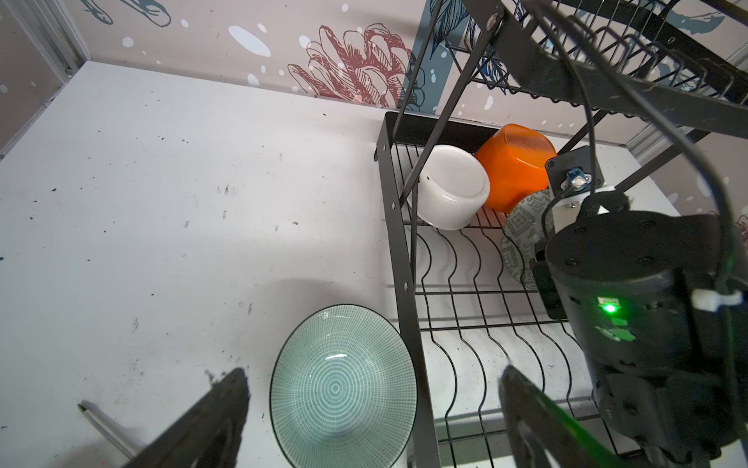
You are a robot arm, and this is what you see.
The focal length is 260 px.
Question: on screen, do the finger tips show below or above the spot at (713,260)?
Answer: The finger tips appear below the spot at (713,260) in the frame.

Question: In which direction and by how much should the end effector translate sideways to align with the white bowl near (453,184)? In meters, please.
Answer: About 0.105 meters to the right.

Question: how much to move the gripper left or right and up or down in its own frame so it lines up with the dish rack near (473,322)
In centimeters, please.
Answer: Shift 12.7 centimeters to the right and 15.3 centimeters down.

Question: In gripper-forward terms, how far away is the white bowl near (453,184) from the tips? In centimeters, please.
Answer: Approx. 25.5 centimeters.

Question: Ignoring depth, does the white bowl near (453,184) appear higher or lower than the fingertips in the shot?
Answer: In the shot, the white bowl near (453,184) appears higher than the fingertips.

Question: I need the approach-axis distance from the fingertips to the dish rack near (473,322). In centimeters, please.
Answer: 17.7 centimeters along the approach axis.

